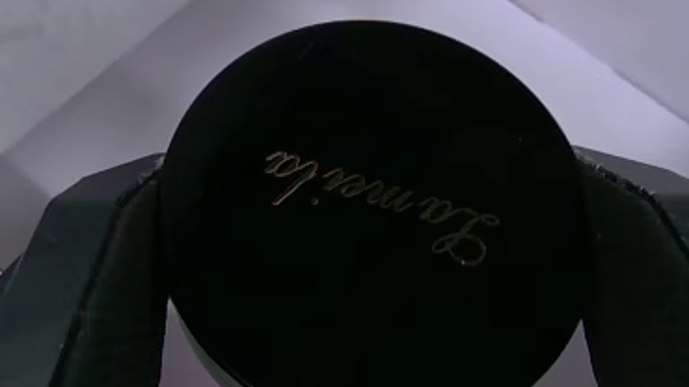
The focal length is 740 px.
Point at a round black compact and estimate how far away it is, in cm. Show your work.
Location: (375, 226)
Opposite edges: (166, 260), (584, 208)
Size in pixels = sqrt((584 - 166)**2 + (260 - 208)**2) = 421 px
Physical size ~ 4.8 cm
Distance from the camera = focal length * physical size / size in pixels = 740 * 4.8 / 421 = 8.4 cm
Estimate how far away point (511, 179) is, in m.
0.086
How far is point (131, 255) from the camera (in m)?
0.076
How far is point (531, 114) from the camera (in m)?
0.089
